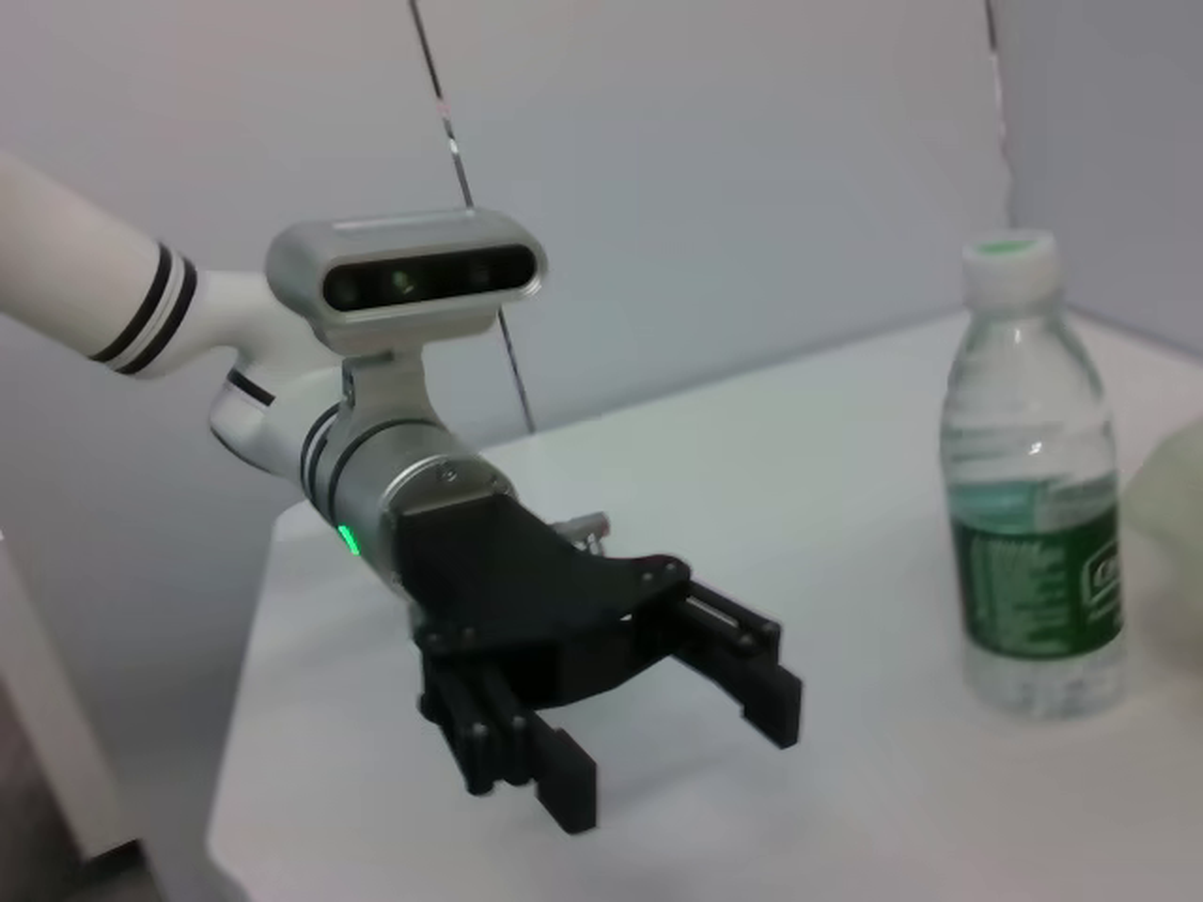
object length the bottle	18.1 cm
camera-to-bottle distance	40.0 cm
